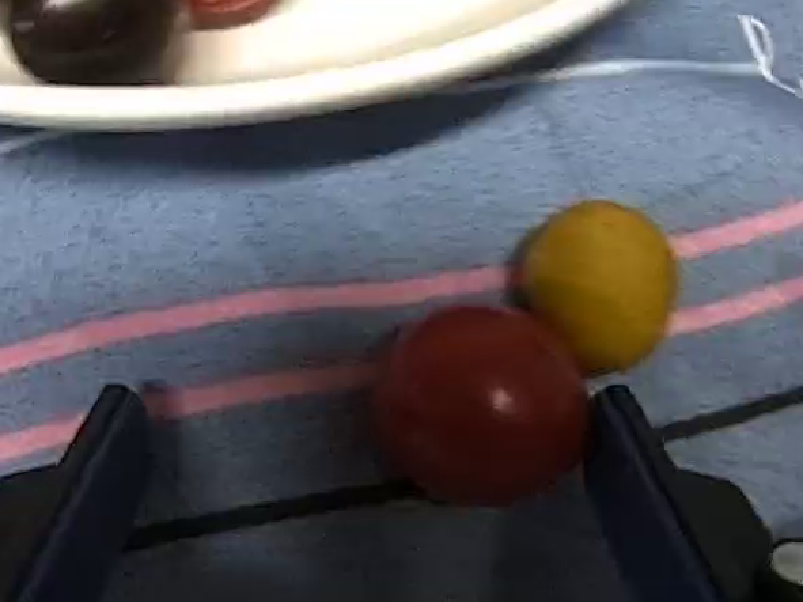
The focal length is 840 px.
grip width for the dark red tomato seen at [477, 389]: 3.0 centimetres
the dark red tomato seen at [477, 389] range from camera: 11.0 centimetres
